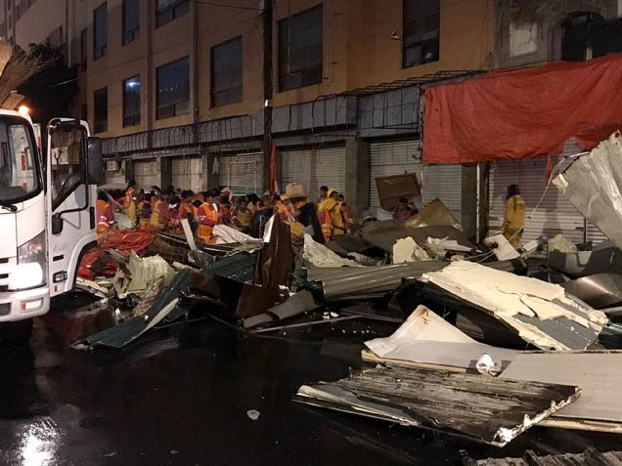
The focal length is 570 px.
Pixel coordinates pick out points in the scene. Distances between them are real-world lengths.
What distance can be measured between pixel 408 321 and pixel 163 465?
9.84 feet

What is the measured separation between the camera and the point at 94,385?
5269 millimetres

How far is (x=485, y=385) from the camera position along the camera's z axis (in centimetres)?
442

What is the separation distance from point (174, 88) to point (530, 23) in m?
16.3

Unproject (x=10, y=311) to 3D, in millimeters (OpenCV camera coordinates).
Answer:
(-2809, 731, 5393)

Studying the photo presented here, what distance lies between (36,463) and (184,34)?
841 inches

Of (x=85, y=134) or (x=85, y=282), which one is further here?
(x=85, y=282)

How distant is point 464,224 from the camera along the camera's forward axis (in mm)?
12226

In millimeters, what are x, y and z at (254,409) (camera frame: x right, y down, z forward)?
(-452, 1427, 4618)

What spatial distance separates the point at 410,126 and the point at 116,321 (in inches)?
317

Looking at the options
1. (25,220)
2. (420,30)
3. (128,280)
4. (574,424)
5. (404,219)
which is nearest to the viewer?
(574,424)

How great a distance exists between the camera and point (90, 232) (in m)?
6.90

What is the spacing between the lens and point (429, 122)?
33.9 feet

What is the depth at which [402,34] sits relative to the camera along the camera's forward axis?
47.0 feet

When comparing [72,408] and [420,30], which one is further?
[420,30]

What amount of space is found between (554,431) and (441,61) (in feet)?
35.0

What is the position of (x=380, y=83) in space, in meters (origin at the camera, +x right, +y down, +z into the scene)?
(1.80, -3.85, 14.69)

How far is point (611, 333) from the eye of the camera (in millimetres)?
5373

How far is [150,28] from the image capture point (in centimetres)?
2487

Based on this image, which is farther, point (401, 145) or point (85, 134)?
point (401, 145)

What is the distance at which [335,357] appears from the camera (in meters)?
6.07

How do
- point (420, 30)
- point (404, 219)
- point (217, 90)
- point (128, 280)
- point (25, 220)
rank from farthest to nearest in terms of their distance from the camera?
point (217, 90)
point (420, 30)
point (404, 219)
point (128, 280)
point (25, 220)

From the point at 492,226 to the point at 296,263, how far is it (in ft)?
16.0
